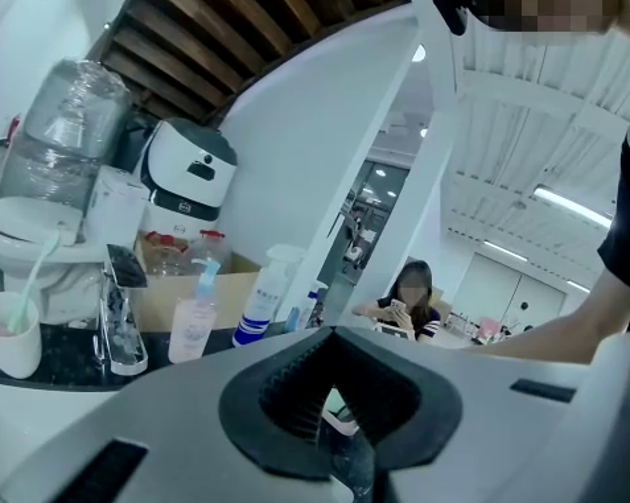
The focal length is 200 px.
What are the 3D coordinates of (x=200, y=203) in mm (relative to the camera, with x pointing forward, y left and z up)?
(1093, 693, 273)

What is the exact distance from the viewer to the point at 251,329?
1.313 ft

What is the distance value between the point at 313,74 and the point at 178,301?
165.6cm

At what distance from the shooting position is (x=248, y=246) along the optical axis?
1.149 m

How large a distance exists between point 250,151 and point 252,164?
158 mm

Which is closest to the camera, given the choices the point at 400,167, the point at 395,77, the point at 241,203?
the point at 395,77

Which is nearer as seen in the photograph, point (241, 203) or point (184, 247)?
point (184, 247)

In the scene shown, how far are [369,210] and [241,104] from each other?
4943 mm

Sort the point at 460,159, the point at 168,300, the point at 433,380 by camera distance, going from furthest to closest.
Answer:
the point at 460,159 → the point at 168,300 → the point at 433,380

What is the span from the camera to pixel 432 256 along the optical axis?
16.690ft

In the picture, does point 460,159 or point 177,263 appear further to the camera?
point 460,159

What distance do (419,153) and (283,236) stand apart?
4.675ft

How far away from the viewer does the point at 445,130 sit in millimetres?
1388

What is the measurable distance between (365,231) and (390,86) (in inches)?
208.21

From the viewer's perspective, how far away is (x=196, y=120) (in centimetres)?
167.3

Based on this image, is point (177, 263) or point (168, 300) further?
point (177, 263)

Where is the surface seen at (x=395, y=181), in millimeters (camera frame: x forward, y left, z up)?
(5538, -2451, 2116)

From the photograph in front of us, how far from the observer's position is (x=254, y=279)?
0.876 m

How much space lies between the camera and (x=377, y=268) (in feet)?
5.173

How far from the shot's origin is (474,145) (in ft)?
6.043

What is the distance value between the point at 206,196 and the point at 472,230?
5.230 metres

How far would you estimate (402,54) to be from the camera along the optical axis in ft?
2.577

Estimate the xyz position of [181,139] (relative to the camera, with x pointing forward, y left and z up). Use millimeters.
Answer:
(870, 730, 584)
